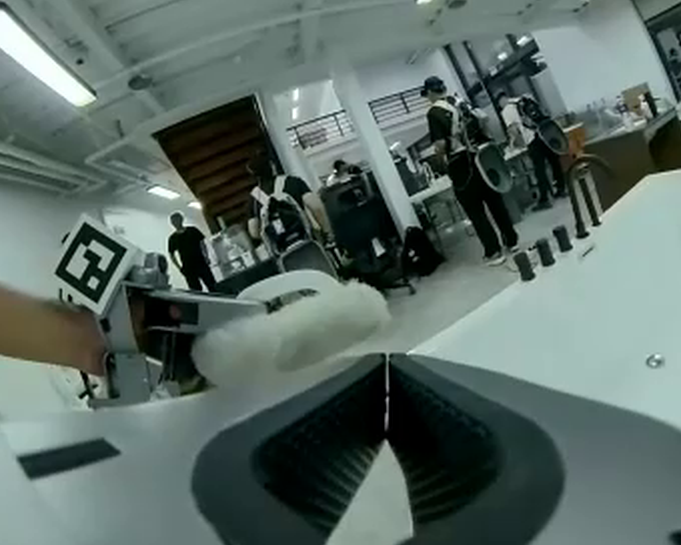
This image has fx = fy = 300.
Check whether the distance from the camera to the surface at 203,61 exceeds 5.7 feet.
Yes.
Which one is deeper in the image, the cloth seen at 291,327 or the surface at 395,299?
surface at 395,299
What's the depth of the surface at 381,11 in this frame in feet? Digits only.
7.9
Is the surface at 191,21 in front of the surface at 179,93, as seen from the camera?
Yes.
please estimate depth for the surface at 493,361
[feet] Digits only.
2.5
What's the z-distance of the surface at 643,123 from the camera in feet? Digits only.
3.6
